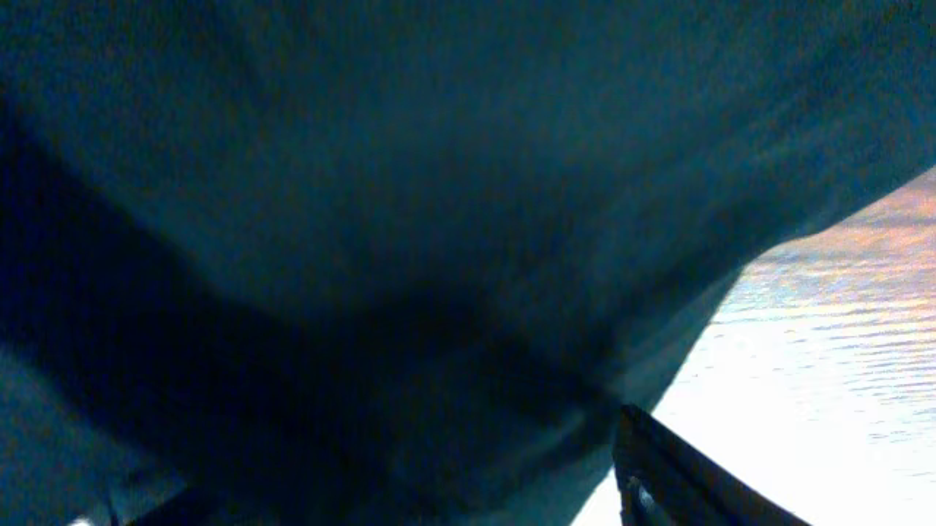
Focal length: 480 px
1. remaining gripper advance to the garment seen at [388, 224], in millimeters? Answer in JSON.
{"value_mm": 29}
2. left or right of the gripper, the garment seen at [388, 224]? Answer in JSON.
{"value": "left"}
